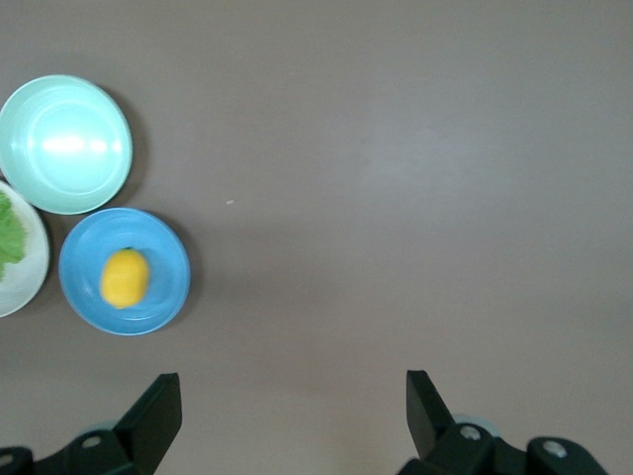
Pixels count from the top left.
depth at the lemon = 0.543 m
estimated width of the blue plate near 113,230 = 0.196 m
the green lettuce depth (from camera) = 0.577 m
